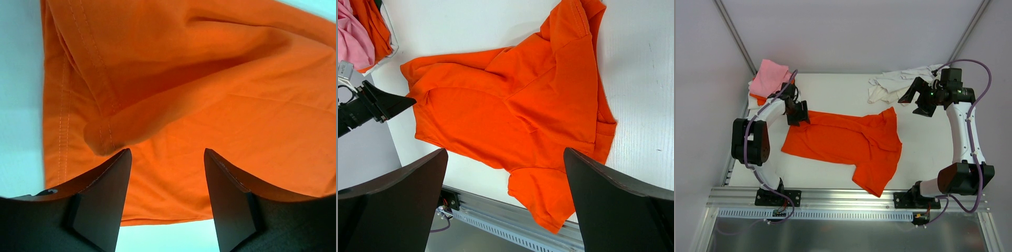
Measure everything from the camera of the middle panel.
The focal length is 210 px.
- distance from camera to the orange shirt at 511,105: 0.408 metres
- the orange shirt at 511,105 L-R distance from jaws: 0.011 metres to the right
